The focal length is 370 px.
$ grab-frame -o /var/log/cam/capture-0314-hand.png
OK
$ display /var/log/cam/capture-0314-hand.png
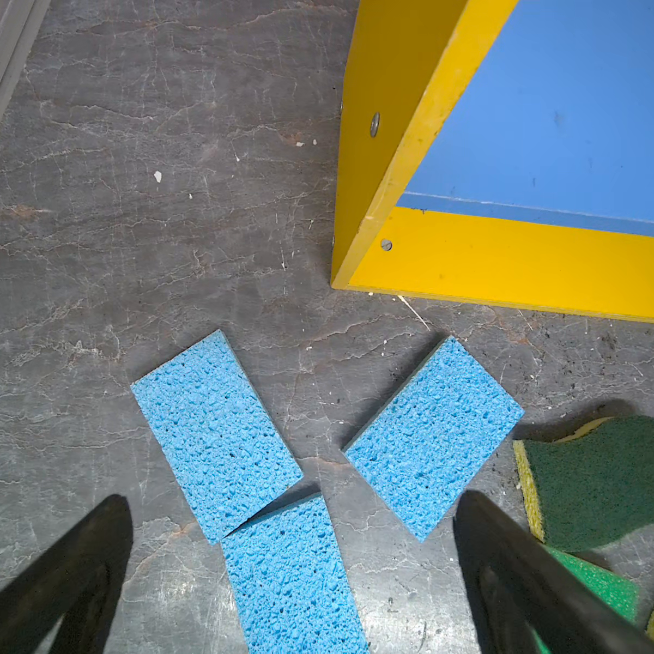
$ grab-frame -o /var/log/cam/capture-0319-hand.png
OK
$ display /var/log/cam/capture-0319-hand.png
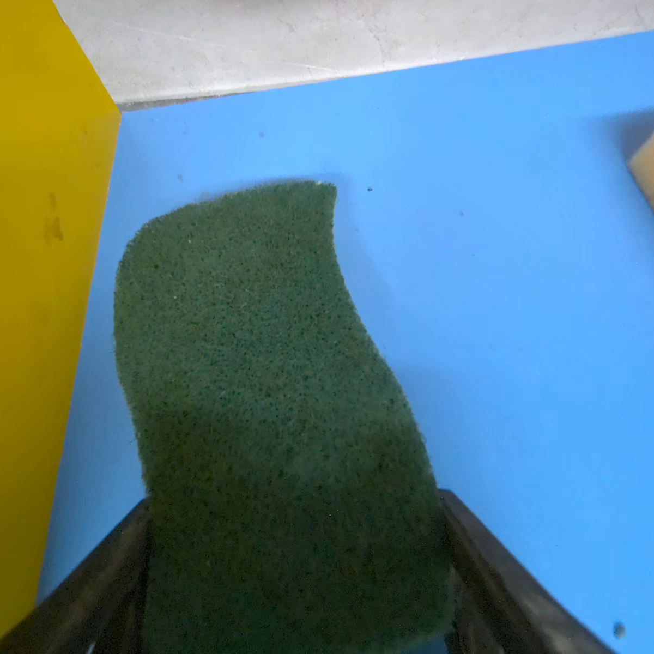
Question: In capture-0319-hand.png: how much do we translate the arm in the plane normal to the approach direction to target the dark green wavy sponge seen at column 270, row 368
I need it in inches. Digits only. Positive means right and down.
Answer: -0.3, -1.3

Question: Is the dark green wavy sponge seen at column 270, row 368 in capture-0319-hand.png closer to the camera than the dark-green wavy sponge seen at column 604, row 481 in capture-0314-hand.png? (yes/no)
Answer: yes

